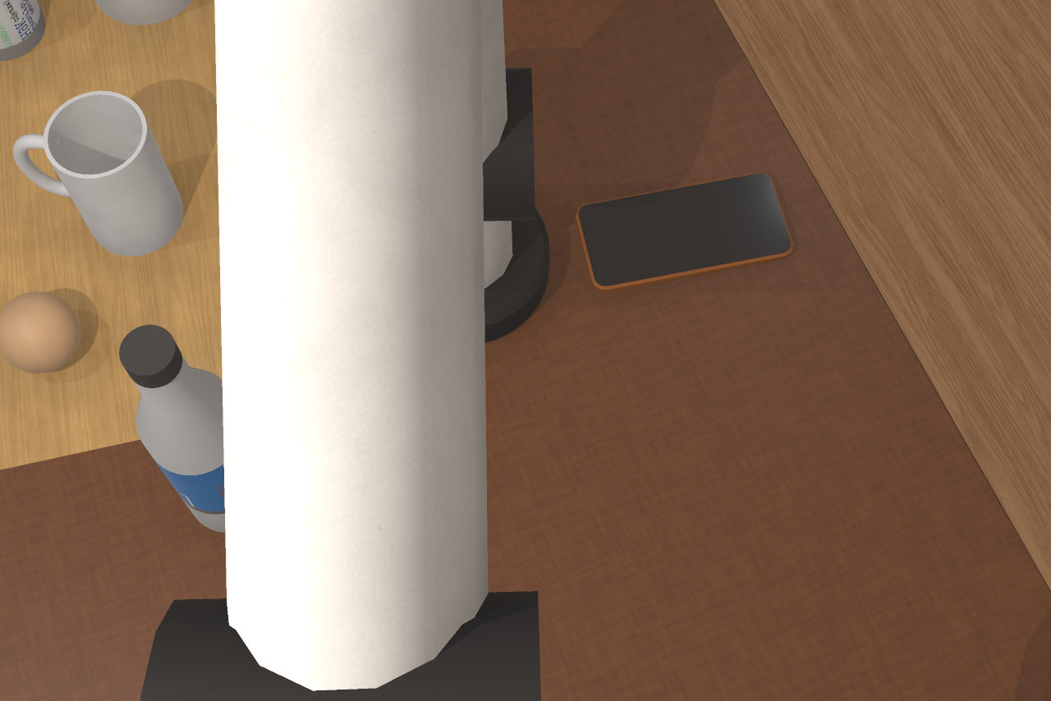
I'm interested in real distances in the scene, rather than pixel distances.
Euclidean distance the spot at x=550, y=154 to the spot at x=47, y=181: 14.5 in
depth to the ball seen at x=39, y=332: 38.5 in
the bottle seen at x=179, y=419 or the phone seen at x=683, y=231 in front: the bottle
camera-to-mug seen at x=117, y=197 distance: 38.8 in
camera depth of the spot at x=112, y=245: 41.3 in
the spot at x=822, y=174 camera range: 84.1 in
the spot at x=47, y=181 camera range: 41.1 in
